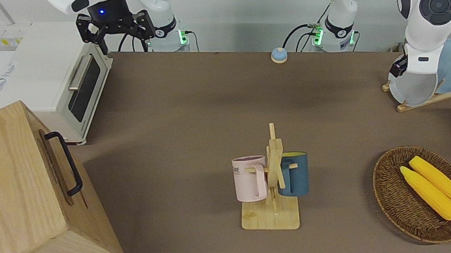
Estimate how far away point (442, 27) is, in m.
0.612
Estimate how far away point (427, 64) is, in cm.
72.4
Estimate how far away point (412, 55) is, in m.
0.734
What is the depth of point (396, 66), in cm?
83.8
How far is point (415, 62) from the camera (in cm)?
73.3
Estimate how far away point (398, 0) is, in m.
0.724
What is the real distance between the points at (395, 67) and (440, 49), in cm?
13.9
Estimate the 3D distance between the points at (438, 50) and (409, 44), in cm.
6.2
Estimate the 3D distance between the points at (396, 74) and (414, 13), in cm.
25.3
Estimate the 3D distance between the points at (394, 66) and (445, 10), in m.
0.259
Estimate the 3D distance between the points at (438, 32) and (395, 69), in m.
0.236
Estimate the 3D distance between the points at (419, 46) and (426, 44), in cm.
1.6
